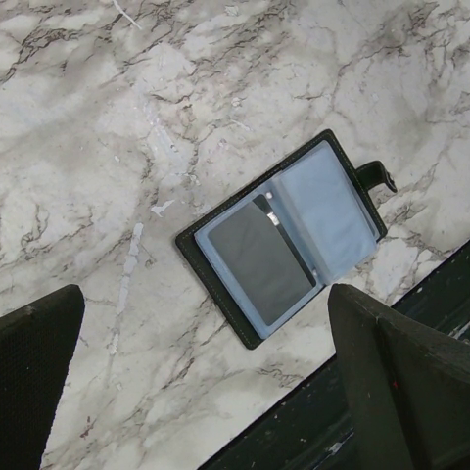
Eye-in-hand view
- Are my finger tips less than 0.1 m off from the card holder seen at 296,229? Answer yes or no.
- no
